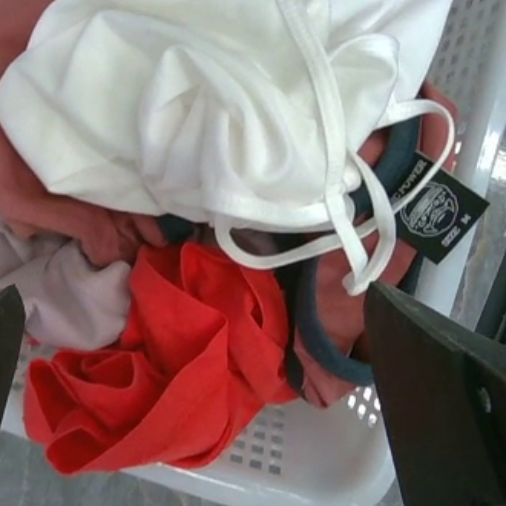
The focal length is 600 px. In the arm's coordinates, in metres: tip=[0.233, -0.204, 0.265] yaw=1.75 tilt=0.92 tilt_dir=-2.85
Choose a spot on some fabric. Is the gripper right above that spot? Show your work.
Fabric: pixel (167, 394)
Going straight down, the gripper lands at: (237, 270)
Error right in the picture ≈ -0.030 m
Error up in the picture ≈ -0.054 m
Picture right, in the arm's axes = (cos(yaw), sin(yaw)) = (cos(1.75), sin(1.75)) = (-0.178, 0.984)
Picture up, in the arm's axes = (-sin(yaw), cos(yaw)) = (-0.984, -0.178)
Move = error right × picture right + error up × picture up = -0.030 × (-0.178, 0.984) + (-0.054) × (-0.984, -0.178) = (0.058, -0.020) m
Target = tip + move = (0.233, -0.204) + (0.058, -0.020) = (0.291, -0.224) m
Distance to move = √(0.058² + (-0.020)²) = 0.061 m
Lined up (within 0.02 m)? 0.061 ≥ 0.02, so no
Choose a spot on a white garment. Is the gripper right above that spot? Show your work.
White garment: pixel (206, 83)
Going straight down, the gripper lands at: (237, 270)
Error right in the picture ≈ -0.006 m
Error up in the picture ≈ 0.073 m
Picture right, in the arm's axes = (cos(yaw), sin(yaw)) = (cos(1.75), sin(1.75)) = (-0.178, 0.984)
Picture up, in the arm's axes = (-sin(yaw), cos(yaw)) = (-0.984, -0.178)
Move = error right × picture right + error up × picture up = -0.006 × (-0.178, 0.984) + 0.073 × (-0.984, -0.178) = (-0.071, -0.019) m
Target = tip + move = (0.233, -0.204) + (-0.071, -0.019) = (0.162, -0.223) m
Distance to move = √((-0.071)² + (-0.019)²) = 0.073 m
Lined up (within 0.02 m)? 0.073 ≥ 0.02, so no
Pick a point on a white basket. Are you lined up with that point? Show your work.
White basket: pixel (304, 463)
Going straight down, the gripper lands at: (237, 270)
Error right in the picture ≈ 0.032 m
Error up in the picture ≈ -0.101 m
Picture right, in the arm's axes = (cos(yaw), sin(yaw)) = (cos(1.75), sin(1.75)) = (-0.178, 0.984)
Picture up, in the arm's axes = (-sin(yaw), cos(yaw)) = (-0.984, -0.178)
Move = error right × picture right + error up × picture up = 0.032 × (-0.178, 0.984) + (-0.101) × (-0.984, -0.178) = (0.094, 0.049) m
Target = tip + move = (0.233, -0.204) + (0.094, 0.049) = (0.327, -0.155) m
Distance to move = √(0.094² + 0.049²) = 0.106 m
Lined up (within 0.02 m)? 0.106 ≥ 0.02, so no
